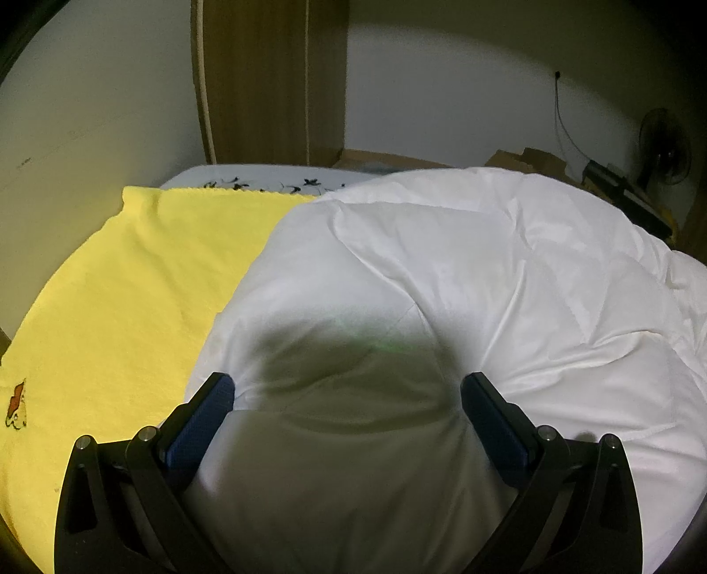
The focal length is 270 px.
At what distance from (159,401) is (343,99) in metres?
1.577

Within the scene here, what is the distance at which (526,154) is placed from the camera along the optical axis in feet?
3.118

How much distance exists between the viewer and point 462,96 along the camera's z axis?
1.032m

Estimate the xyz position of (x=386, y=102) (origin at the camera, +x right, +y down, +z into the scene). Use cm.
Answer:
(20.5, -107.0, 119.2)

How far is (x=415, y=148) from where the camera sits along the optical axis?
134.5 centimetres

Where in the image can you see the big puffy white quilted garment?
(464, 274)

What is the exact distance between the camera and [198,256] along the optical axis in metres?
0.211

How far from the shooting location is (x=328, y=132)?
1.168 meters

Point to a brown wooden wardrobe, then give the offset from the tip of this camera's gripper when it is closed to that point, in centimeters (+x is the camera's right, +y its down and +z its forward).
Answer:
(269, 79), offset (-23.1, -66.9, 44.2)

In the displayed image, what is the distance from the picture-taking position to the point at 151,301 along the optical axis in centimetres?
17.4

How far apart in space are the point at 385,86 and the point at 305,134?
63.7 centimetres

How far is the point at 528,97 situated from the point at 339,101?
3.371 feet

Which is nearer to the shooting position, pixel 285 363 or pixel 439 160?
pixel 285 363

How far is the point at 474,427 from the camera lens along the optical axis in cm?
8.7

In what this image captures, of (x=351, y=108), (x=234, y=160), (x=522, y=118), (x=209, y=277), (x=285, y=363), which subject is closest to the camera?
(x=285, y=363)

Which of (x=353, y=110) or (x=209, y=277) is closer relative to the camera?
(x=209, y=277)

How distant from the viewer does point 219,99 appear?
43.4cm

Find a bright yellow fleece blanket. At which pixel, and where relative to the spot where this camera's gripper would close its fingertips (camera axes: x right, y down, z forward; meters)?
(132, 300), offset (-0.178, -0.032, 0.040)

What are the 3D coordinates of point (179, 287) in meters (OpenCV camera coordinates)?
(-0.136, -0.008, 0.186)

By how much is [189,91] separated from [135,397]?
0.541 metres
